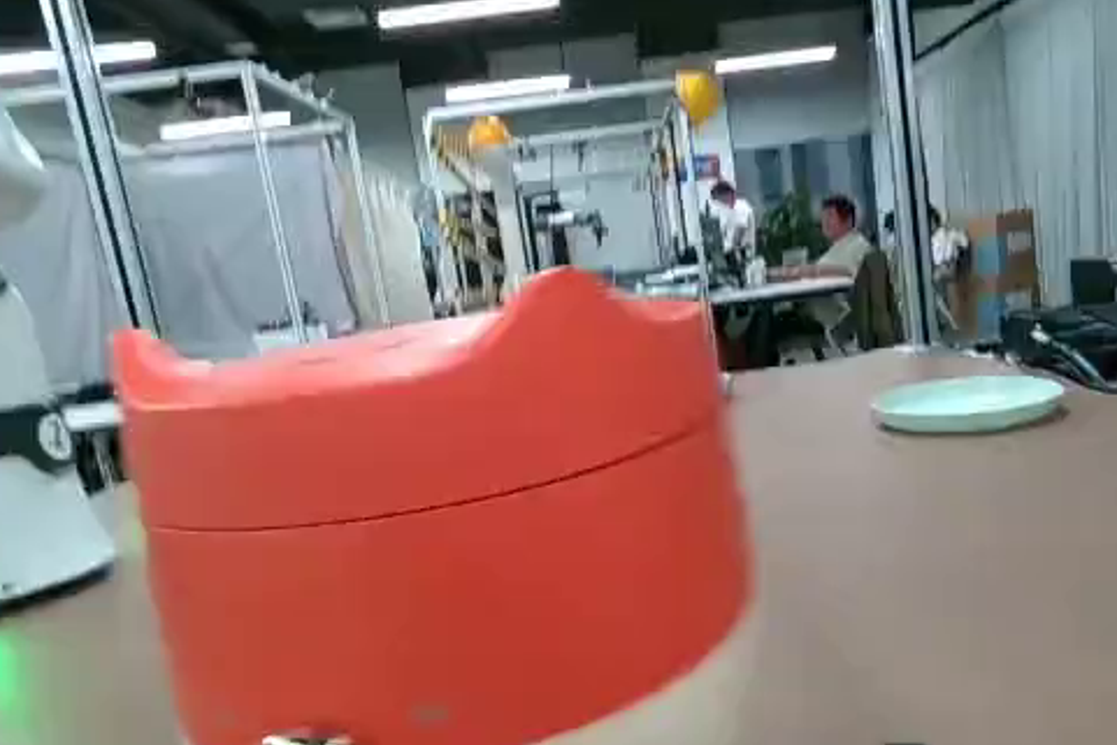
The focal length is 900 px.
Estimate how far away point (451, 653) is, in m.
0.201
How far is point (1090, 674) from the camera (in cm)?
37.7
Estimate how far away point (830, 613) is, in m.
0.477
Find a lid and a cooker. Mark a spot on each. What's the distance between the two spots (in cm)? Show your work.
Lid: at (414, 409), depth ≈ 19.0 cm
Cooker: at (453, 641), depth ≈ 20.0 cm
Difference in the image plane ≈ 5.2 cm
Depth difference = 20.0 - 19.0 = 1.0 cm
Total distance = √(difference in the image plane² + depth difference²) = √(5.2² + 1.0²) = 5.3 cm
